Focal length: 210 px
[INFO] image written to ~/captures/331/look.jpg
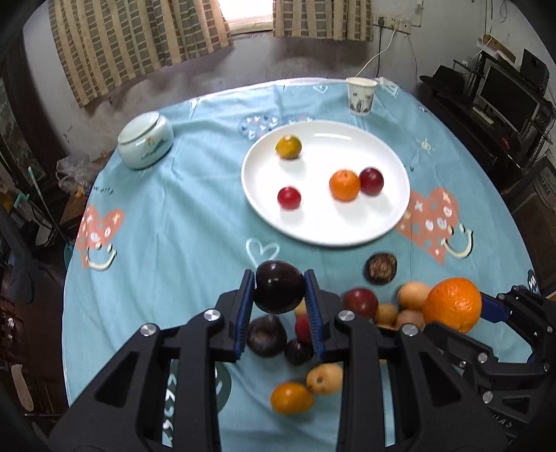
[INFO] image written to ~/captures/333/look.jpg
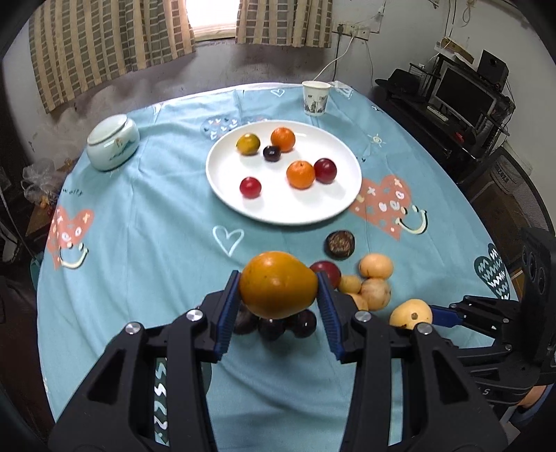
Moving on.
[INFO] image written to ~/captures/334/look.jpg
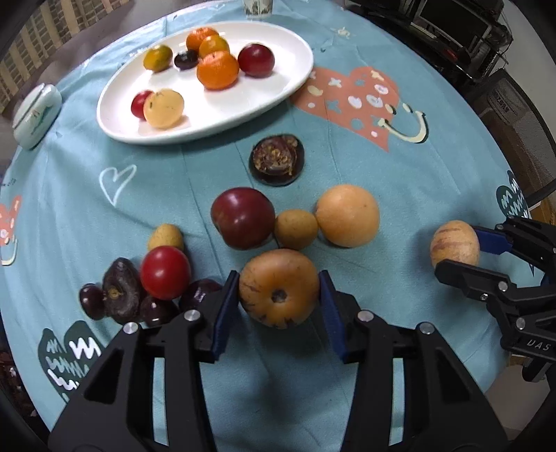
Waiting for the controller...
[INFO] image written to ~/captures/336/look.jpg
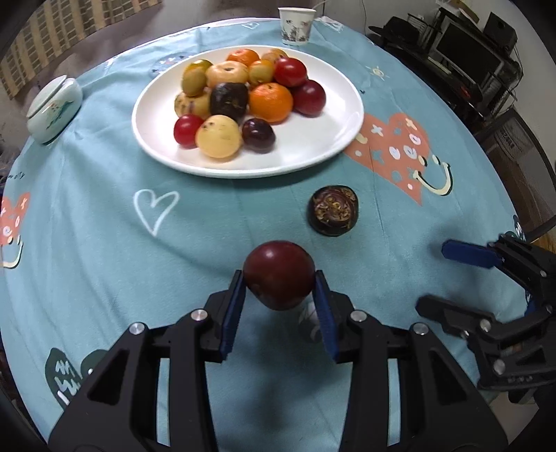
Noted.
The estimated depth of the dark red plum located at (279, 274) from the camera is 102 mm.
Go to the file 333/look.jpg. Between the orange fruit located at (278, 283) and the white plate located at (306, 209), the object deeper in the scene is the white plate.
